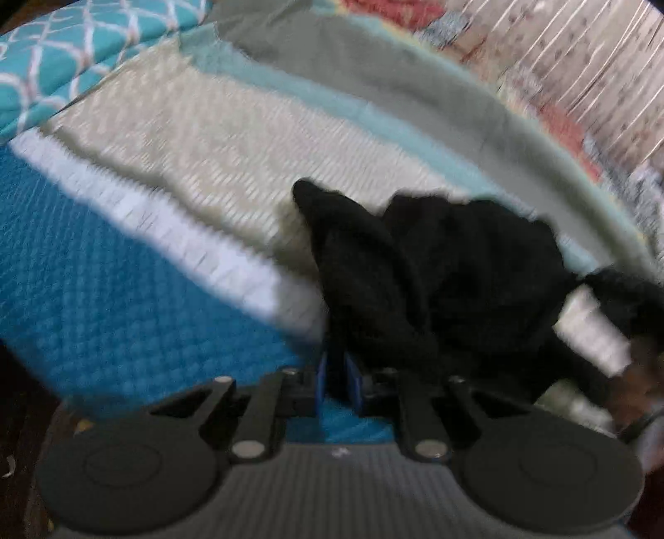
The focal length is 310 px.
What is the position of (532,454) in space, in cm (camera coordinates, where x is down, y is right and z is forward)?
(3.7, 4.2, 5.1)

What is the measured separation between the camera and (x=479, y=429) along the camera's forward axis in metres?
0.063

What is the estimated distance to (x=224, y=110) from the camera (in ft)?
1.160

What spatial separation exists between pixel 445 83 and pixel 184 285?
617 millimetres

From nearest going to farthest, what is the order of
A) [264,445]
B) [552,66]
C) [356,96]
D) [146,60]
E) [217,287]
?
1. [264,445]
2. [217,287]
3. [146,60]
4. [356,96]
5. [552,66]

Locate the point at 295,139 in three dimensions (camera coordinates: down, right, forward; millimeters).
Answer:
(-182, -58, 355)

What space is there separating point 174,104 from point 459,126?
519mm

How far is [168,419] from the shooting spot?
0.065 m

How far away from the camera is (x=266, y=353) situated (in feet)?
0.661

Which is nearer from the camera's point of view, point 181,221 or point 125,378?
point 125,378

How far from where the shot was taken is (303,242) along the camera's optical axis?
26.1cm

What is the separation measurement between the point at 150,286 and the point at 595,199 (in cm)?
84.8

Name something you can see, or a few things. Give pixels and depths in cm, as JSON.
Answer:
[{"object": "white strip", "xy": [186, 245], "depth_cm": 22.2}]

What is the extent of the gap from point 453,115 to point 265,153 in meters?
0.428

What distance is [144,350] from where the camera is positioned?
0.175 m

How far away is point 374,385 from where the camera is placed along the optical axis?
0.099m

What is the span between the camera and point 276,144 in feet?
1.106

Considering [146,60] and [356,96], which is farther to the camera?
[356,96]
